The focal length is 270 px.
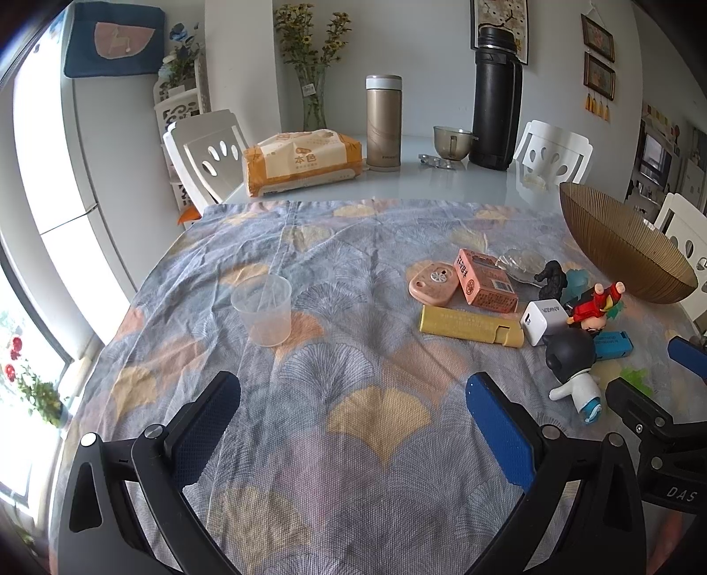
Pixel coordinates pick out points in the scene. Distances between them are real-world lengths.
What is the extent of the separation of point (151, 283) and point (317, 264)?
0.184 m

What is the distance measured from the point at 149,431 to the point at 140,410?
11.3 centimetres

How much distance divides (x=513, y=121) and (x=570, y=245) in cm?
37.8

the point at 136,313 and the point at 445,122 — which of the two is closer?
the point at 136,313

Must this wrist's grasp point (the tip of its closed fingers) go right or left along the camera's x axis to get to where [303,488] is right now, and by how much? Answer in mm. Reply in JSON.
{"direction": "left", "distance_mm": 23}

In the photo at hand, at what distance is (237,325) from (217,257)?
0.110m

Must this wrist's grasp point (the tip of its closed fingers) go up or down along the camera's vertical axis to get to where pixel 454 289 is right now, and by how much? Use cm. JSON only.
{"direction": "up", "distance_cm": 3.9}

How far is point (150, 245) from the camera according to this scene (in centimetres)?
82.8

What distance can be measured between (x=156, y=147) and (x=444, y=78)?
113.3cm

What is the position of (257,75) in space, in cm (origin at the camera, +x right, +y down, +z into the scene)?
(-28.5, -67.9, 60.0)

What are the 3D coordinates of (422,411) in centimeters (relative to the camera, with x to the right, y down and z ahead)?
(4.1, 6.6, 14.1)

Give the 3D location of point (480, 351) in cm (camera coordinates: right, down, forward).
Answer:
(9.0, 3.9, 17.0)

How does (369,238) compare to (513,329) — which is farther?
(369,238)

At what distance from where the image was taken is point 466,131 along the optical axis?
0.555 m

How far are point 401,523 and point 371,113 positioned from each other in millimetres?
554

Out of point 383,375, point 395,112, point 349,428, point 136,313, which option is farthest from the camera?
point 395,112

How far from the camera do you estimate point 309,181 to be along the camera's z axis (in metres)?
0.406

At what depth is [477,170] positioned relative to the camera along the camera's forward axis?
53.1 centimetres

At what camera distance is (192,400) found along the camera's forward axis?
0.143m

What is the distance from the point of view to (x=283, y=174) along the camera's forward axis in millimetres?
385

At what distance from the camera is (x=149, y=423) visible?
12.6cm

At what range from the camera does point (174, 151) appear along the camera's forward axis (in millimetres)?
411

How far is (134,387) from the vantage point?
0.144m

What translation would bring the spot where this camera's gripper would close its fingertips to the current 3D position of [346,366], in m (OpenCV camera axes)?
(-0.002, 0.009, 0.035)

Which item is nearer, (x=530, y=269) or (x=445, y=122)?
(x=530, y=269)

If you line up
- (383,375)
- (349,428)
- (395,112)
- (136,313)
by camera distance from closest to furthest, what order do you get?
(349,428) → (383,375) → (136,313) → (395,112)

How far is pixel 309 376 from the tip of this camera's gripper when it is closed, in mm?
40
